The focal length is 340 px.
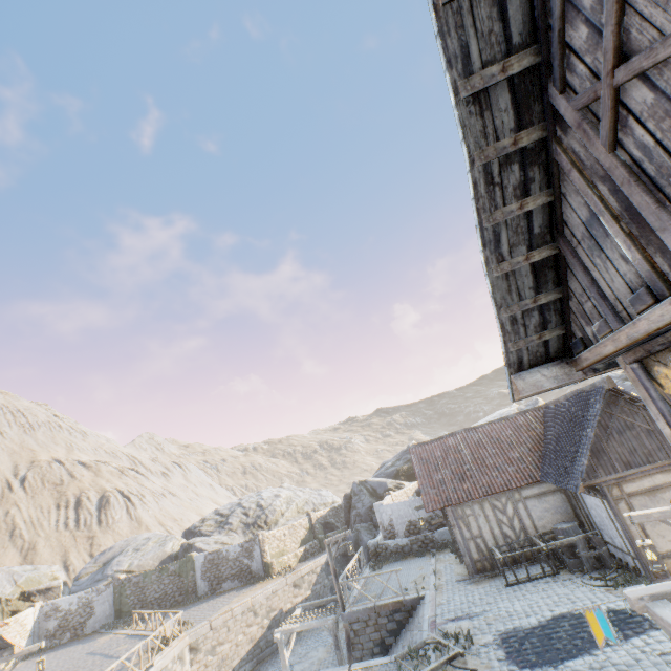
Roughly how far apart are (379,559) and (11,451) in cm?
7796

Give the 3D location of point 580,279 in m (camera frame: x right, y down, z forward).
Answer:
(2.10, -0.48, 2.87)

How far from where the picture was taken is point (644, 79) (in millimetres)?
1757

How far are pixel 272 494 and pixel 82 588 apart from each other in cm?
1900

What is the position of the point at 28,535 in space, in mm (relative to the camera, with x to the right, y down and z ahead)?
(-42333, 27570, 46312)

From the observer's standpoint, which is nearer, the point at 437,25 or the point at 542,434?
the point at 437,25

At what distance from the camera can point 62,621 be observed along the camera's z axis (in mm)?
26422

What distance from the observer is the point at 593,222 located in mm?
2514

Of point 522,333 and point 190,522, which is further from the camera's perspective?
point 190,522

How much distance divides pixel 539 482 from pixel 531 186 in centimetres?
1662

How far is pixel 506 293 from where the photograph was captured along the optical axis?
3238 millimetres

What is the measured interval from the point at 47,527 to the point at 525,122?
69.3 metres

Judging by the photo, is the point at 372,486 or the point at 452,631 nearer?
the point at 452,631

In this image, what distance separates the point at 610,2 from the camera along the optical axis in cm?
174

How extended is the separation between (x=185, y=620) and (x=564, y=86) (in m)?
30.4

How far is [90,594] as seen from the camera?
27328 mm

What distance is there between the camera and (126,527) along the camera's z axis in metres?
51.3

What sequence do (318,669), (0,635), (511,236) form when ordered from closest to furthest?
(511,236) → (0,635) → (318,669)

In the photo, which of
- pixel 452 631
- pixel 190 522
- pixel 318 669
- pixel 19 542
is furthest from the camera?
pixel 190 522

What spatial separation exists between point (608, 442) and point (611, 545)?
4056 millimetres

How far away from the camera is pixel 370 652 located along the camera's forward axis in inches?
578

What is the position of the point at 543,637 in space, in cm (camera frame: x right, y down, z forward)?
(586, 852, 945)

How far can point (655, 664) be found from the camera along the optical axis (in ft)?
24.4
